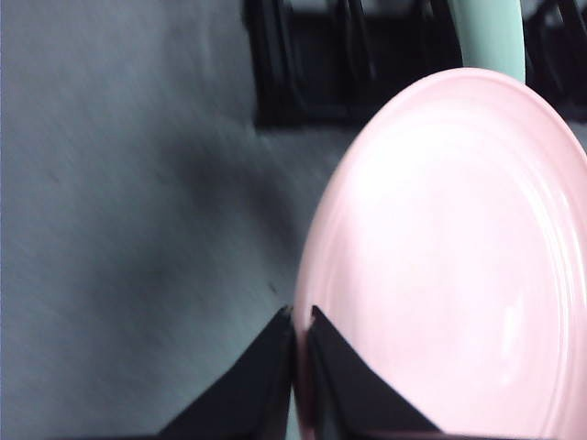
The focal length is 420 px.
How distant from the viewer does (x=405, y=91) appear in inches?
5.73

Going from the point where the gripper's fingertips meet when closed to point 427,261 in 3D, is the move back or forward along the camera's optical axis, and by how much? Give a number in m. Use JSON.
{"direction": "forward", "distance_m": 0.037}

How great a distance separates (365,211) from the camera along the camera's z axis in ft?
0.46

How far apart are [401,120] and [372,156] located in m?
0.02

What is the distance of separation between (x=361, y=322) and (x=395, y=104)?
7.4 centimetres

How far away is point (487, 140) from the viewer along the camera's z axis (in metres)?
0.18

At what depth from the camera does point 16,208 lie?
29.0 cm

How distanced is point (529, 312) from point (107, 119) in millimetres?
310

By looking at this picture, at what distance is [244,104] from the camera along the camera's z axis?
0.36 m

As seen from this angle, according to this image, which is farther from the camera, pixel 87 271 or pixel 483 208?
pixel 87 271

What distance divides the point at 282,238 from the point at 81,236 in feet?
0.48

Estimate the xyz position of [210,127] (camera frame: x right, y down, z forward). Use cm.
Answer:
(-7.4, -7.7, 34.4)

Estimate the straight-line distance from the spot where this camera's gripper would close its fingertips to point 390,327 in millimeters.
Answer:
37

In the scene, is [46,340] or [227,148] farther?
[227,148]

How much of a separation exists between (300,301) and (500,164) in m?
0.13

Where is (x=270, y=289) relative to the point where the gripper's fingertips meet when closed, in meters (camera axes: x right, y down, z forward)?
(-0.024, 0.023, 0.197)

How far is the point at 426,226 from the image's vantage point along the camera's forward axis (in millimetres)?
163

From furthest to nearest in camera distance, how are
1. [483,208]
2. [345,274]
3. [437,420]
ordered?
[483,208] → [437,420] → [345,274]

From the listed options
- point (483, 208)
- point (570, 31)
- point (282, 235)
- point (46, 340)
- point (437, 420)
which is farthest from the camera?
point (570, 31)

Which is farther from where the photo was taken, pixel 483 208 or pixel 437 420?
pixel 483 208

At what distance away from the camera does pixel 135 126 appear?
32.8 centimetres

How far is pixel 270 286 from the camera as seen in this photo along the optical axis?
0.32m

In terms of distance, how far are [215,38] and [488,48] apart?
8.90 inches

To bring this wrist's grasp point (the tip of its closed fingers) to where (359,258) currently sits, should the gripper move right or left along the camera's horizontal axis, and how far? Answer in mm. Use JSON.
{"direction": "right", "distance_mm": 19}

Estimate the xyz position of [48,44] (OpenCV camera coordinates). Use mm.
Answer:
(-199, -139, 329)

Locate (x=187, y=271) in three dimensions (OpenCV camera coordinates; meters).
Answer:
(-0.083, 0.038, 0.308)

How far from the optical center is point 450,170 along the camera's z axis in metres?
0.17
